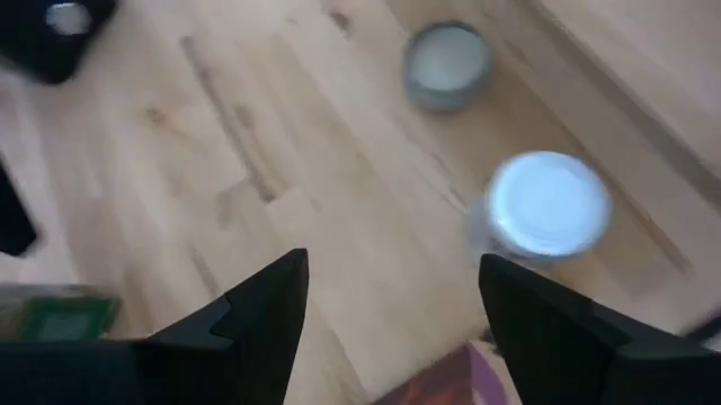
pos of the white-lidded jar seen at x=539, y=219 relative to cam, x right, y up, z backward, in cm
(7.2, -0.6, -14.7)
